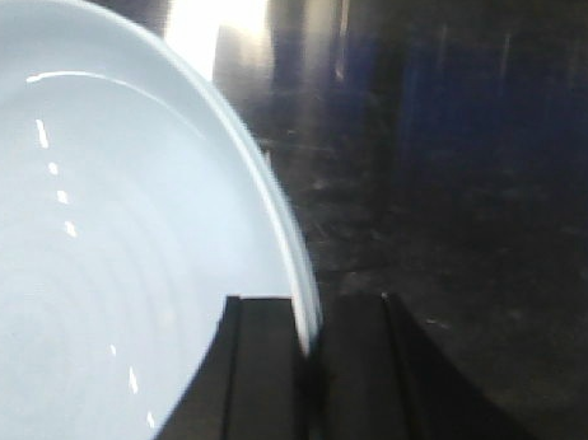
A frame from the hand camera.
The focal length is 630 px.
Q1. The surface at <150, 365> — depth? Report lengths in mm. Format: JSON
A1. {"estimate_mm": 183}

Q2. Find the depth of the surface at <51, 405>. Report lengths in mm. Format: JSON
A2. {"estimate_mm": 196}

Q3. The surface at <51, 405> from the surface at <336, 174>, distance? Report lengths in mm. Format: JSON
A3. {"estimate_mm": 208}

